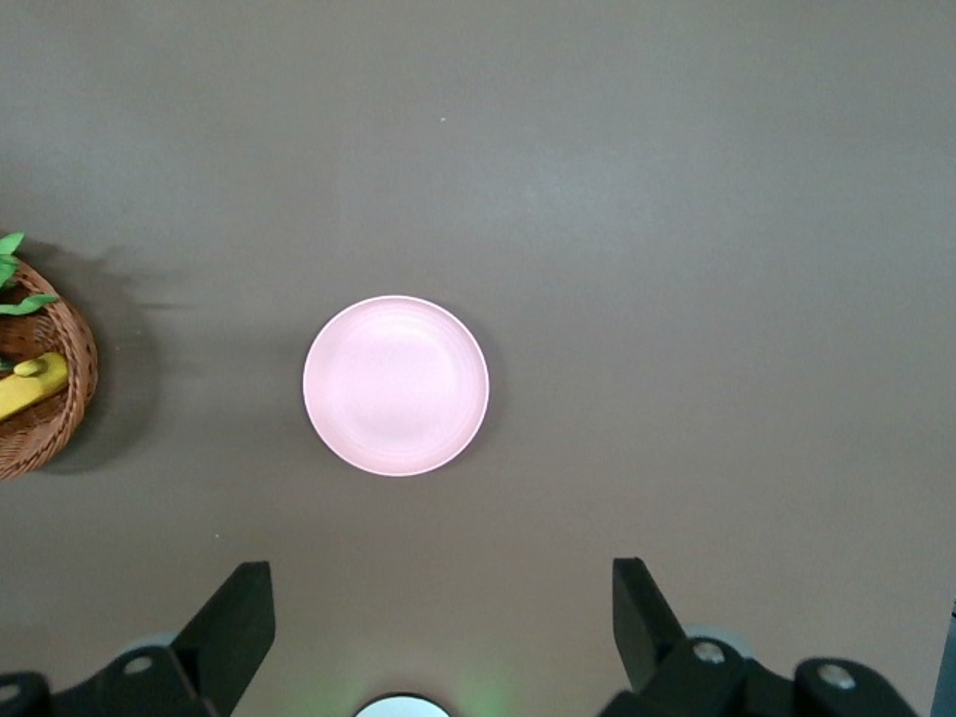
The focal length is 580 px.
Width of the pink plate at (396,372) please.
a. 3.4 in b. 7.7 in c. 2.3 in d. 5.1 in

b

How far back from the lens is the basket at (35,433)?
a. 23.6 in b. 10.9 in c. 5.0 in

a

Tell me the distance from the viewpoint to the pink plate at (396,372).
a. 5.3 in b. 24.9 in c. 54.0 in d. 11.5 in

b

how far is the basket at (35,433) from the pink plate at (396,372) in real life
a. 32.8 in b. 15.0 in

b

